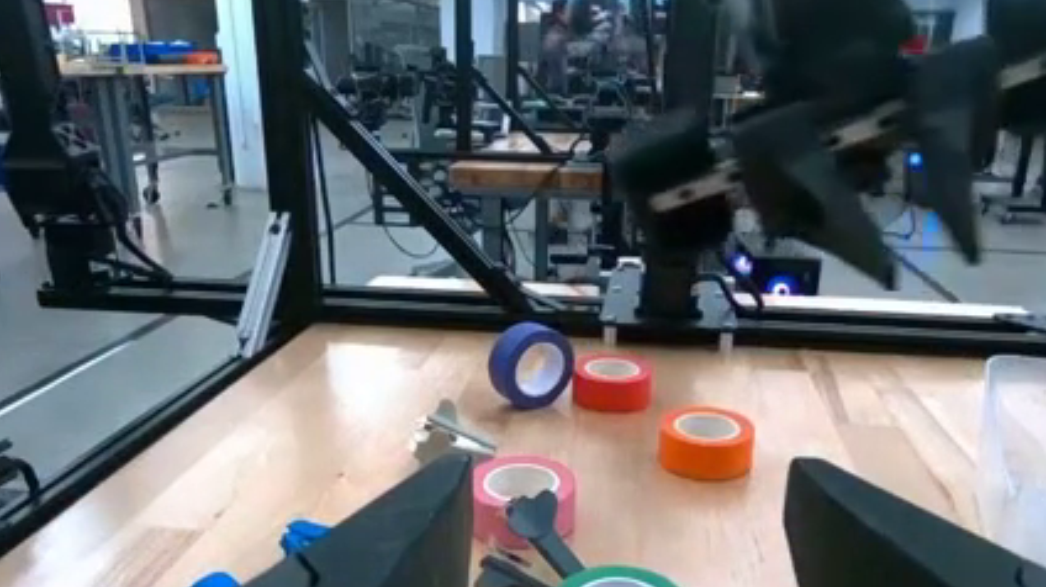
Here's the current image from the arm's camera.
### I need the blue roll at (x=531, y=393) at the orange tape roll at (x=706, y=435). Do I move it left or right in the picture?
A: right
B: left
A: right

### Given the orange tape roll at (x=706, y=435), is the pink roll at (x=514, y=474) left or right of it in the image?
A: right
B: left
B: left

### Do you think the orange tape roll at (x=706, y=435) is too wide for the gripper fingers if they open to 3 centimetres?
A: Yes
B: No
A: Yes

